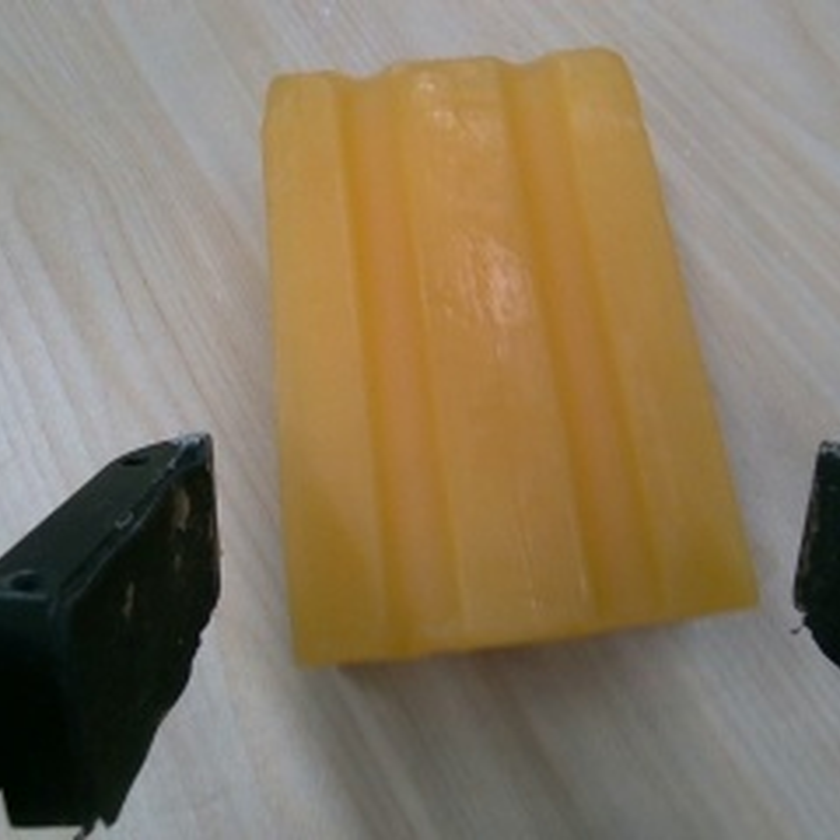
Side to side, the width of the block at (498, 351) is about 7 cm.
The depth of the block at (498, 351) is 13 cm.
